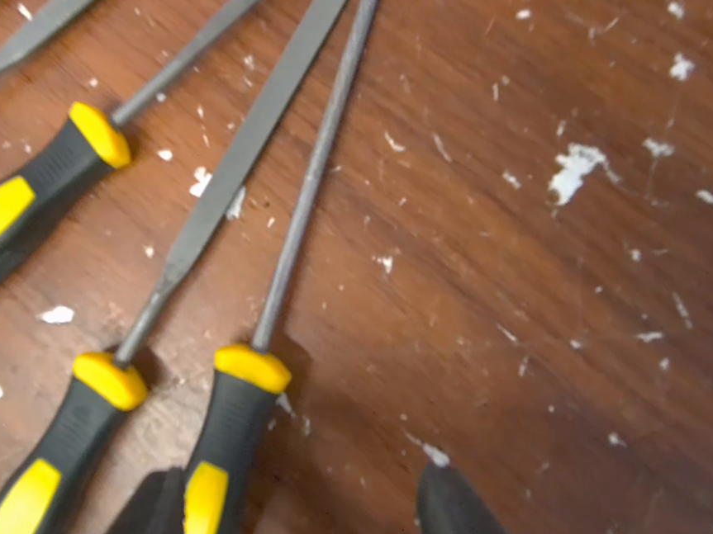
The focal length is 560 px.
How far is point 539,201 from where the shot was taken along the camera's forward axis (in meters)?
0.138

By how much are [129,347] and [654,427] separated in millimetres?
116

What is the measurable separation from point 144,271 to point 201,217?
20 millimetres

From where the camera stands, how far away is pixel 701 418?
0.136m

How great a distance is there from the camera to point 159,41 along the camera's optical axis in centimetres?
13.9

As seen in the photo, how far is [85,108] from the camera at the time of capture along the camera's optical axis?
127 mm

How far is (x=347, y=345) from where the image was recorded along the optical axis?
0.135 metres

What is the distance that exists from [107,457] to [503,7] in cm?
14.2

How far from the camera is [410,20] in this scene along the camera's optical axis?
5.50 inches

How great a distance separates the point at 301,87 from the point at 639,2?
0.273ft

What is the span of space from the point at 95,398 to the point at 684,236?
0.136m

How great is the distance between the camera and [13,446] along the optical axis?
133 millimetres

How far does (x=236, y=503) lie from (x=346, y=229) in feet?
0.201

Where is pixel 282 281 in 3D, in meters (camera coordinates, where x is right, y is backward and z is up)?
(-0.018, -0.131, -0.002)

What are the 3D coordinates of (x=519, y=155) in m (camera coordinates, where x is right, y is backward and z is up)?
(0.037, -0.138, 0.026)

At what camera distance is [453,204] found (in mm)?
137

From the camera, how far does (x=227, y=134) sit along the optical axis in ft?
0.453

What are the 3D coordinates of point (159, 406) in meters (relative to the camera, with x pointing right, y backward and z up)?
(-0.048, -0.134, -0.031)
